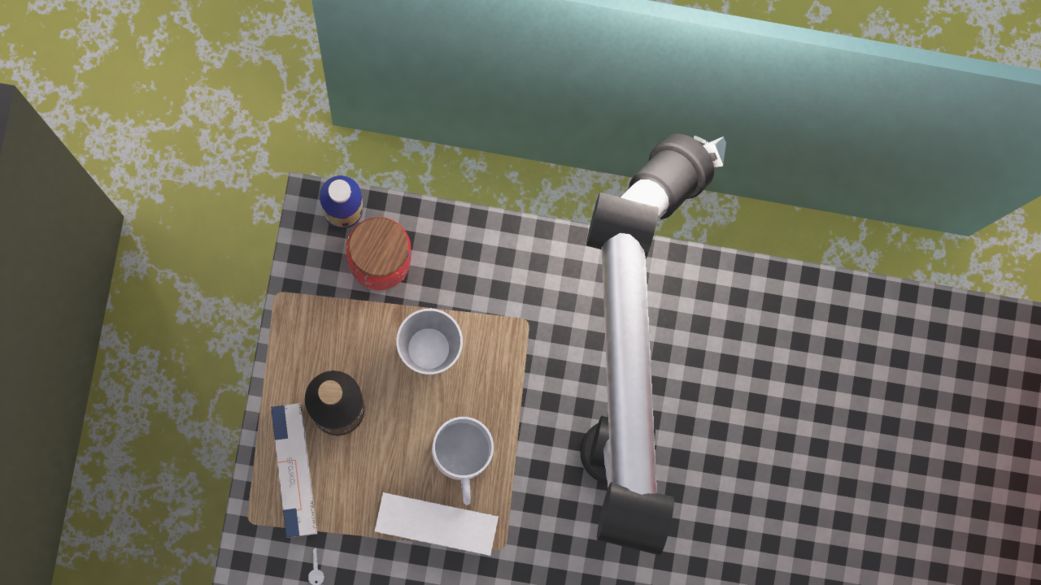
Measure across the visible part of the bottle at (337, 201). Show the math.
Real span ≈ 5.7 cm
Endpoints: (320, 201), (362, 201)
Span in pixels = 362 − 320 = 42 px
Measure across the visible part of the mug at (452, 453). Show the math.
Real span ≈ 8.2 cm
Endpoints: (433, 444), (485, 468)
Span in pixels = √((485 − 433)² + (468 − 444)²) = 57 px
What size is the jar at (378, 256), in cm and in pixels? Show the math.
Real span ≈ 10.6 cm
Endpoints: (378, 217), (378, 289)
Span in pixels = 289 − 217 = 72 px
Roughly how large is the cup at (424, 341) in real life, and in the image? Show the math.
Real span ≈ 9.2 cm
Endpoints: (396, 341), (462, 341)
Span in pixels = 462 − 396 = 66 px
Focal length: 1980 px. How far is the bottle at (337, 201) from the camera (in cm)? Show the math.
Depth = focal length × real span ÷ span in pixels = 1980 × 5.7 ÷ 42 = 268.7 cm
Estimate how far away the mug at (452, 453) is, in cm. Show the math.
Depth = focal length × real span ÷ span in pixels = 1980 × 8.2 ÷ 57 = 284.8 cm
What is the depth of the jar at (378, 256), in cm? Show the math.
Depth = focal length × real span ÷ span in pixels = 1980 × 10.6 ÷ 72 = 291.5 cm
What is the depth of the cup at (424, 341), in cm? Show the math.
Depth = focal length × real span ÷ span in pixels = 1980 × 9.2 ÷ 66 = 276.0 cm
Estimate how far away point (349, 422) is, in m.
2.63
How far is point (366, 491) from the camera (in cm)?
280.2
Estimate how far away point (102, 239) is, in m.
3.47
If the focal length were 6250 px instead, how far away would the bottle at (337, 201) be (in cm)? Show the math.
Depth = focal length × real span ÷ span in pixels = 6250 × 5.7 ÷ 42 = 848.2 cm
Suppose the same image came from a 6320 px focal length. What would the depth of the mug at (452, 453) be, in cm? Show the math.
Depth = focal length × real span ÷ span in pixels = 6320 × 8.2 ÷ 57 = 909.2 cm
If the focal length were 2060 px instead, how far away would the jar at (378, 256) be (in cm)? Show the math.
Depth = focal length × real span ÷ span in pixels = 2060 × 10.6 ÷ 72 = 303.3 cm
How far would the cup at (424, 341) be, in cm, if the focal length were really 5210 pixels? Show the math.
Depth = focal length × real span ÷ span in pixels = 5210 × 9.2 ÷ 66 = 726.2 cm
